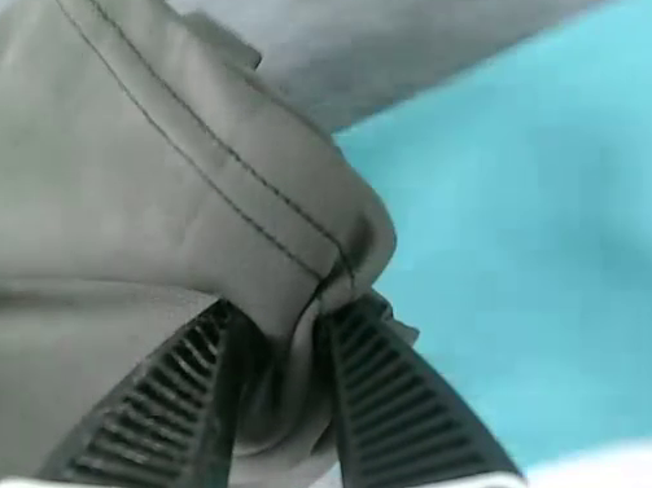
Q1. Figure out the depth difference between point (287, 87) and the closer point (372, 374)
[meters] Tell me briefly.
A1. Looks like 0.141 meters.

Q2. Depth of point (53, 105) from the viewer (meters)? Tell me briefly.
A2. Maybe 0.136 meters.

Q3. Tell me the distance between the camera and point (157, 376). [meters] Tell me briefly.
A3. Roughly 0.101 meters from the viewpoint.

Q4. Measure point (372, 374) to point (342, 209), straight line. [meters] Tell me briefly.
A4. 0.036 meters or so.

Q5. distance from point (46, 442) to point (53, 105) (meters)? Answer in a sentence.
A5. I get 0.087 meters.

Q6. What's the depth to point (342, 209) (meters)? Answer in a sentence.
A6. It's 0.122 meters away.

